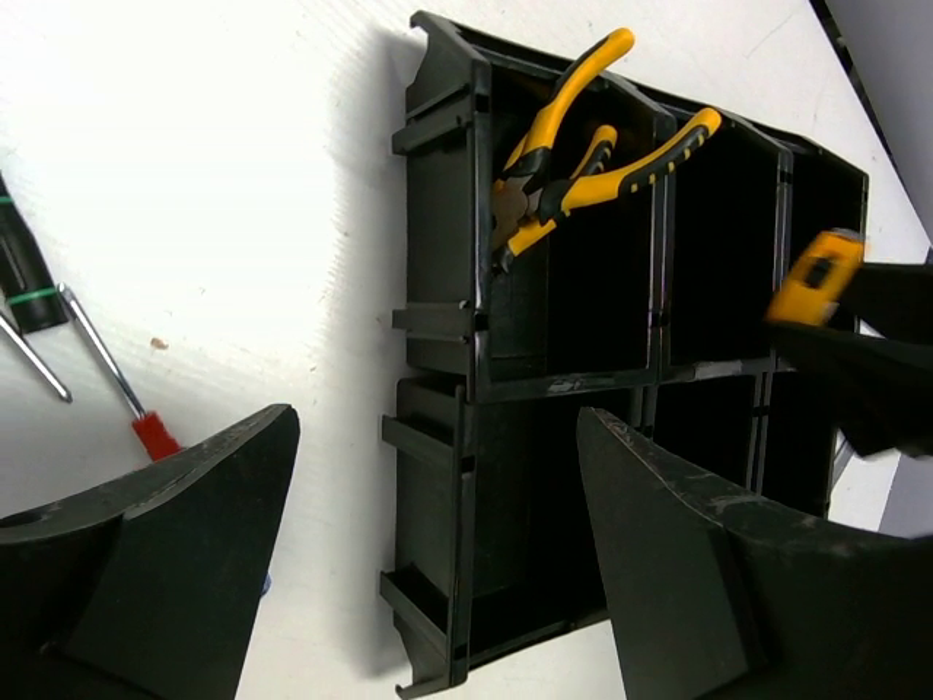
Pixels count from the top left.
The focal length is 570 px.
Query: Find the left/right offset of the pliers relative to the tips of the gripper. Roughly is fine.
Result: Measured sideways from the fingers, the position of the pliers is 4 cm right.
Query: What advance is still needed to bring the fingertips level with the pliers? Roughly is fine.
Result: Measured along the approach axis, the fingertips are short of the pliers by 16 cm.
